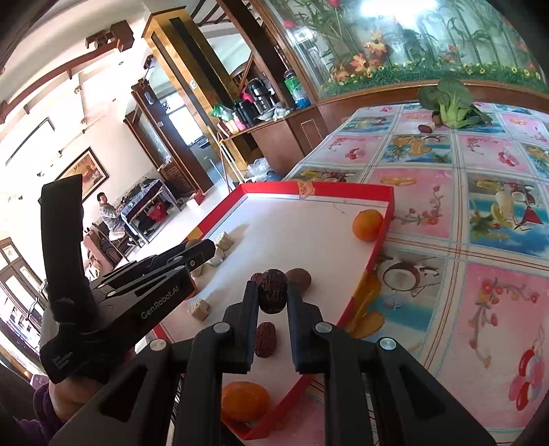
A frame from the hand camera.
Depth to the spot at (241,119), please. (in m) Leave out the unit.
1.512
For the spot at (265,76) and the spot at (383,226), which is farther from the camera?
spot at (265,76)
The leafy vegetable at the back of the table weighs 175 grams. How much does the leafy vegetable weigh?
It weighs 175 grams.
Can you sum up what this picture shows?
A black gripper holds a dark, wrinkled, date-like item above a tray of small food items on a table with a patterned cloth.
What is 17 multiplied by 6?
17 multiplied by 6 is 102.
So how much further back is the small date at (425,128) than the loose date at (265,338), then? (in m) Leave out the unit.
0.139
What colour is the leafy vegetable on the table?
It is green.
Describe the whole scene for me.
A gripper with black fingers is holding a dark wrinkled item over a tray that has round orange fruits, brown items and small pale pieces on it. The tray sits on a table covered with a cloth printed with fruit and cups, and a leafy green vegetable lies further back. Behind it are a room with a framed picture on the wall, a person sitting at a desk and a large glass tank with plants.
